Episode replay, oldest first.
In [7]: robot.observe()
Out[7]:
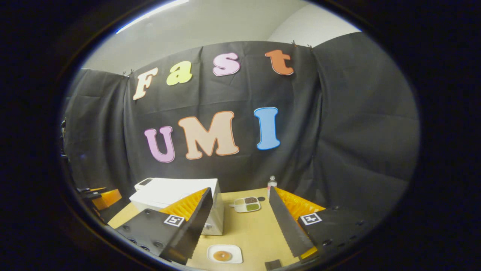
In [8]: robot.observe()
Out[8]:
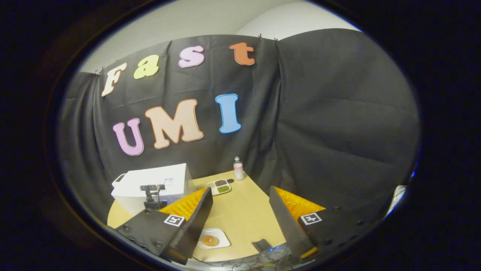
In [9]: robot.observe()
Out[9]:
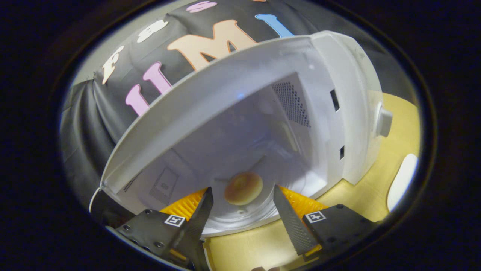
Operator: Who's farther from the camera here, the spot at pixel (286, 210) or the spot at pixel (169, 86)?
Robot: the spot at pixel (169, 86)
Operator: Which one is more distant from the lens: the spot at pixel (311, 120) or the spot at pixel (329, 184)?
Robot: the spot at pixel (329, 184)
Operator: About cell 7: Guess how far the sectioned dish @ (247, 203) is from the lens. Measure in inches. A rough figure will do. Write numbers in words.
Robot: twenty-five inches
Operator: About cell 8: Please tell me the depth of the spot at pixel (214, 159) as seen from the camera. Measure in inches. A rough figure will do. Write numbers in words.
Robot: thirty-four inches
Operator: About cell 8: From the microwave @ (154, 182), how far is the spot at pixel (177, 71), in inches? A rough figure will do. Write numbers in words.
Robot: thirty-one inches
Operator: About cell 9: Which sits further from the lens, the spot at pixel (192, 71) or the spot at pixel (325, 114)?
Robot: the spot at pixel (192, 71)
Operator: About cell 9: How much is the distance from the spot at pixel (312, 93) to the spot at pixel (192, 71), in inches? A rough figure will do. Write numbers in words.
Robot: nineteen inches
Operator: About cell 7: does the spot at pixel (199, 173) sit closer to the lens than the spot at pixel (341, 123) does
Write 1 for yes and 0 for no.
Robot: 0
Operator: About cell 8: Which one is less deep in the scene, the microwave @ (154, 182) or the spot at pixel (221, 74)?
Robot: the microwave @ (154, 182)
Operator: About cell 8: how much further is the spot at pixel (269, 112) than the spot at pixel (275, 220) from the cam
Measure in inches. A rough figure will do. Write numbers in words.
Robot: nineteen inches
